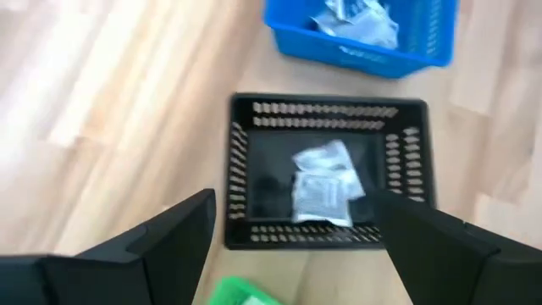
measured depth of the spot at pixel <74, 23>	25.8 centimetres
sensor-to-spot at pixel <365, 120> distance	23.9 centimetres
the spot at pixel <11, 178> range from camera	23.1 centimetres
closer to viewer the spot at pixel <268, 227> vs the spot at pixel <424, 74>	the spot at pixel <268, 227>
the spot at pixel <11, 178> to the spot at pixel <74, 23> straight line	15.2 centimetres
